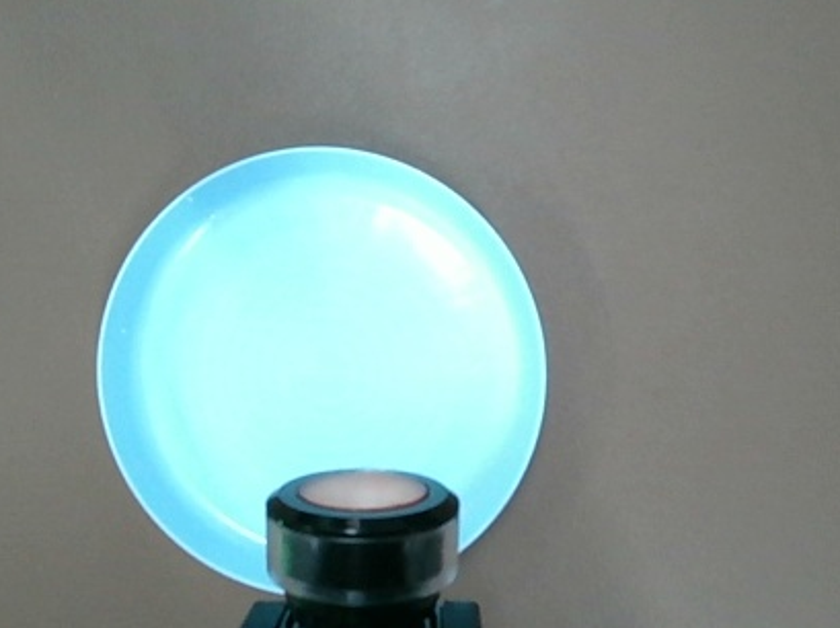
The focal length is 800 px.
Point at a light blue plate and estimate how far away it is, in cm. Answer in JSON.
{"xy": [319, 312], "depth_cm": 34.3}
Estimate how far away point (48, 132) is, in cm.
34.7
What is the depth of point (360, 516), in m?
0.14
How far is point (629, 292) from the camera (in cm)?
33.8
